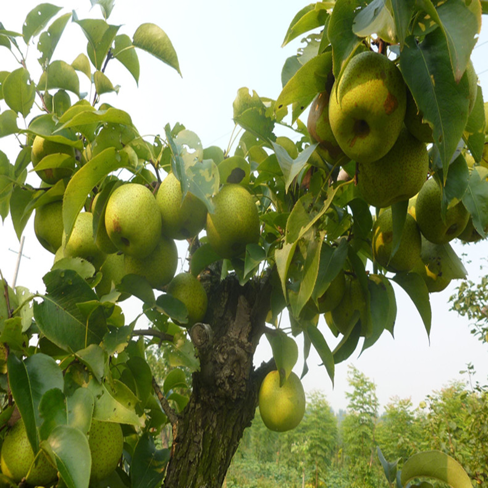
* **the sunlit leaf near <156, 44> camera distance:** 75.5 centimeters
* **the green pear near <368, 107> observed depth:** 53.4 centimeters
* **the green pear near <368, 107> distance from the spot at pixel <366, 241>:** 21.4 centimeters
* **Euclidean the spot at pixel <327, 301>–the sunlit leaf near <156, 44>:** 35.4 centimeters
